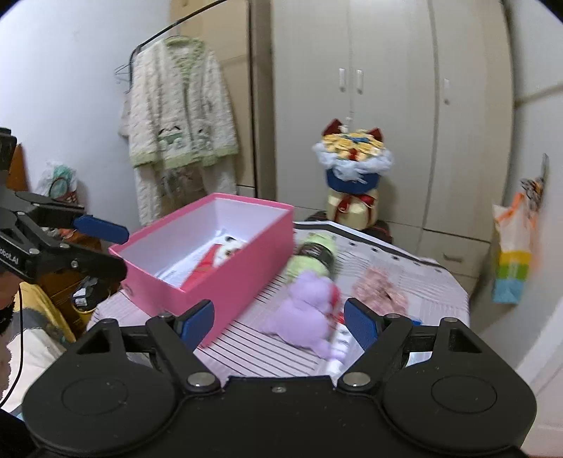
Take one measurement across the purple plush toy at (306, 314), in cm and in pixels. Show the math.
Real size: about 10.0 cm
Opposite edges: (293, 345), (323, 276)
Size in pixels = sqrt((323 - 293)^2 + (345 - 276)^2) = 75 px
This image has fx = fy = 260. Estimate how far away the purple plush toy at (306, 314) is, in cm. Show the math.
Depth = focal length * real size / size in pixels = 260 * 10.0 / 75 = 34.7 cm
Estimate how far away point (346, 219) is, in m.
0.940
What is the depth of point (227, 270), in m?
0.347
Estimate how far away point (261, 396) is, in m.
0.051
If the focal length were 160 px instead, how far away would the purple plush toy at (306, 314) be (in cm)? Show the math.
Depth = focal length * real size / size in pixels = 160 * 10.0 / 75 = 21.3 cm
